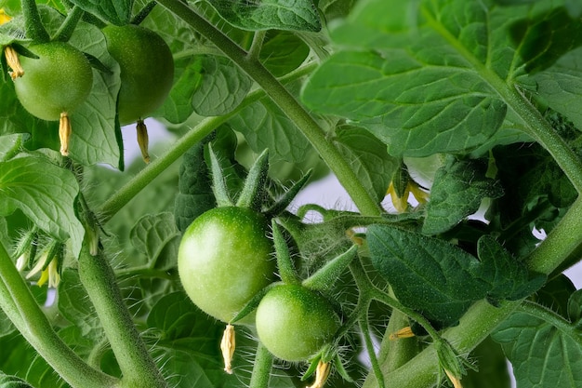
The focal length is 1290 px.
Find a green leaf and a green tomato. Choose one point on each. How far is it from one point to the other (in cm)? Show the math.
Green leaf: at (427, 273), depth ≈ 36.7 cm
Green tomato: at (226, 260), depth ≈ 36.1 cm
Gap across the image ≈ 5.7 cm
Depth gap = 36.7 − 36.1 = 0.6 cm
Total distance = √(gap across the image² + depth gap²) = √(5.7² + 0.6²) = 5.7 cm
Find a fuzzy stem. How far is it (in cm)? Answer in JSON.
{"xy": [179, 152], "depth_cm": 45.5}
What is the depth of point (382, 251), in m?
0.365
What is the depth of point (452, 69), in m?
0.323
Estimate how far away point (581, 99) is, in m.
0.350
